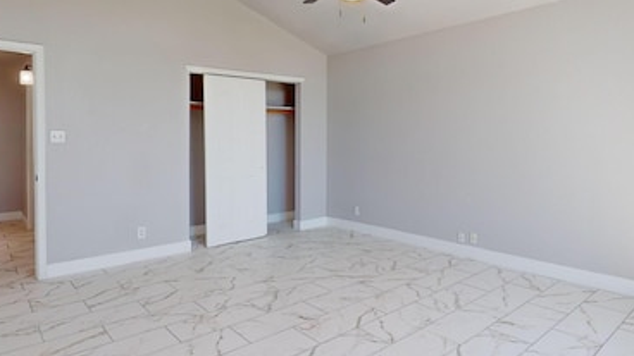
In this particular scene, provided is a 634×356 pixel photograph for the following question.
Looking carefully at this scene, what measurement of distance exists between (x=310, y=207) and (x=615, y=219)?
403 centimetres

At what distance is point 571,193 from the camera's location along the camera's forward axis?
3880 mm

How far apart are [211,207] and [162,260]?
0.91 m

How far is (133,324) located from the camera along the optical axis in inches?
136

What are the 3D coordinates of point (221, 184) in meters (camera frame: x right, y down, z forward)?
(-1.20, 0.06, 5.82)

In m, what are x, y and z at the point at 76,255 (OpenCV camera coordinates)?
(-2.38, 0.75, 4.71)

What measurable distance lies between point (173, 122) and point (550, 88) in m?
4.11

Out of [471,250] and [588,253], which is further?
[471,250]

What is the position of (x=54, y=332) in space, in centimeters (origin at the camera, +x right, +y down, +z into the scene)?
(-183, 108, 338)

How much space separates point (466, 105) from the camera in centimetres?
469

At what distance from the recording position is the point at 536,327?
10.2 ft

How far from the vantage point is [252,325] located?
3360 millimetres

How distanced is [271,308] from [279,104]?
12.6ft

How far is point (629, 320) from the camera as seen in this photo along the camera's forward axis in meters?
3.13

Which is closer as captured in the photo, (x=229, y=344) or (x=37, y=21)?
(x=229, y=344)

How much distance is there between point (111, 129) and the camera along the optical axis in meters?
4.80

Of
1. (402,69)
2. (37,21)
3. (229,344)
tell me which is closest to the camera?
(229,344)

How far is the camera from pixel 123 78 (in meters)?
4.81

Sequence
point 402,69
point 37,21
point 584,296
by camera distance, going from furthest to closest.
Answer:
1. point 402,69
2. point 37,21
3. point 584,296

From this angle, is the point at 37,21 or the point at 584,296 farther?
the point at 37,21

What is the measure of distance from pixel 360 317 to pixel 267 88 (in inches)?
165

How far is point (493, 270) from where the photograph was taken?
438 cm

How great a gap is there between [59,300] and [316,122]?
3807mm
